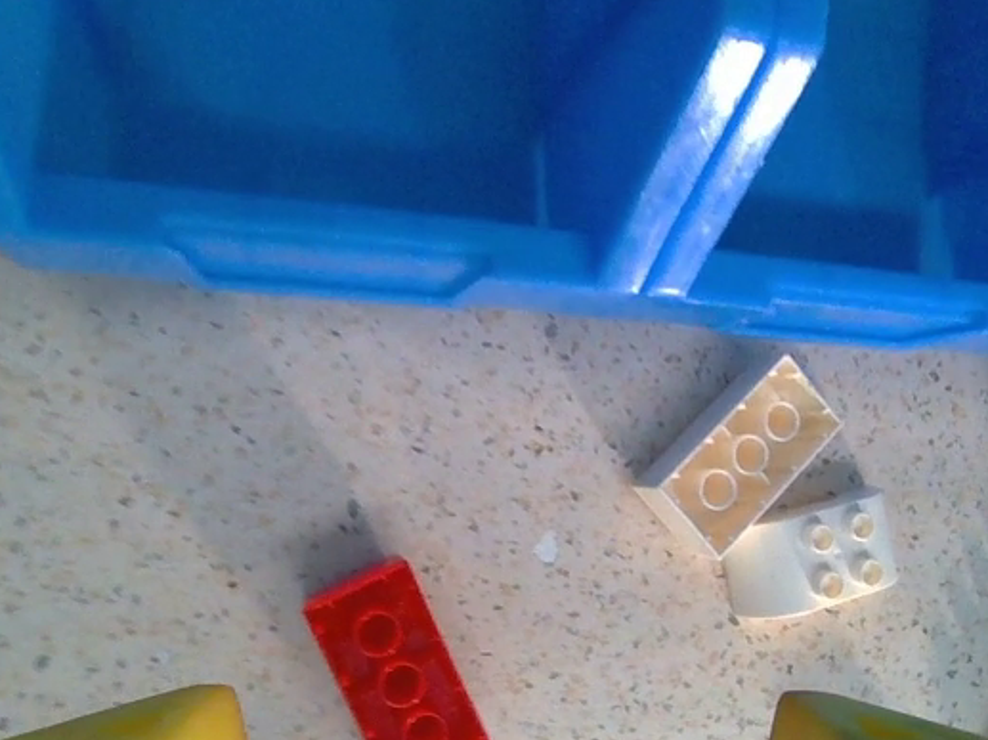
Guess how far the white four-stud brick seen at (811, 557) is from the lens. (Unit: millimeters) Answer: That's 244 mm.
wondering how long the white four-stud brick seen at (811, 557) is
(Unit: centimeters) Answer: 5.7 cm, roughly.
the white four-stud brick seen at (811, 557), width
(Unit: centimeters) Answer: My estimate is 3.4 cm.
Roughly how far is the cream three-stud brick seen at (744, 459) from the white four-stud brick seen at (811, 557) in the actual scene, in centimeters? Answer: 4.1 cm
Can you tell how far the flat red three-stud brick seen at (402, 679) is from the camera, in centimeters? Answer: 20.8 cm from the camera.
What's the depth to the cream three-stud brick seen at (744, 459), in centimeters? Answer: About 23.7 cm from the camera.
